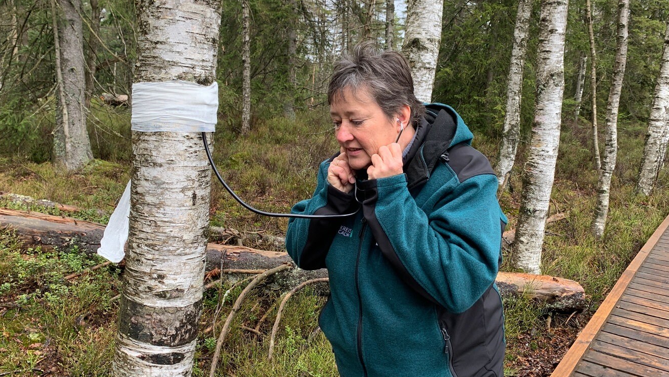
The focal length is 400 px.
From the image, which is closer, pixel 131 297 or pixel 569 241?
pixel 131 297

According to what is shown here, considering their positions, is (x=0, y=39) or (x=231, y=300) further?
(x=0, y=39)

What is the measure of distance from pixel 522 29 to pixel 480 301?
9144 millimetres

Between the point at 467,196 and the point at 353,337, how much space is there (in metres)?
0.69

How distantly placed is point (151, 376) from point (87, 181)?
666cm

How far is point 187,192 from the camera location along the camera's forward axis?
1.79 metres

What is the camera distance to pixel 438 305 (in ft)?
4.63

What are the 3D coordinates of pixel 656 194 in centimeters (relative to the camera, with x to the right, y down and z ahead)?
(815, 15, 991)

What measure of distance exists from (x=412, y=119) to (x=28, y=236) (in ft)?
14.6

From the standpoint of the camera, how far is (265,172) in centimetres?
860

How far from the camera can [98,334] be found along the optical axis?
302 cm

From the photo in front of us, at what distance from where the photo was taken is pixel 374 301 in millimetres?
1448

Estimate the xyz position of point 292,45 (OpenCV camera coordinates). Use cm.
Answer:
(-143, -487, 1375)

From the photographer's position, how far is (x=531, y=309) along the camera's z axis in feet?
14.0

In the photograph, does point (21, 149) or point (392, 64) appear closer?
point (392, 64)

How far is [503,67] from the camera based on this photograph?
35.0 feet

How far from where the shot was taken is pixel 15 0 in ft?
25.3

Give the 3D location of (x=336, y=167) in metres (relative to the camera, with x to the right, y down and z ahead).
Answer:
(0.01, -0.09, 1.61)

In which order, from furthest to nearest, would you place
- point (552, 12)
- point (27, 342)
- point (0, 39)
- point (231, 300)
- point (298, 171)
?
point (0, 39), point (298, 171), point (552, 12), point (231, 300), point (27, 342)

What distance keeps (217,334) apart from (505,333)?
2.84 m

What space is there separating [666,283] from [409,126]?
5765mm

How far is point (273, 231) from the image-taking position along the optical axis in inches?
219

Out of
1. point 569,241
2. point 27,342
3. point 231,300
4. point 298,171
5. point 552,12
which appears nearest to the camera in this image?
point 27,342
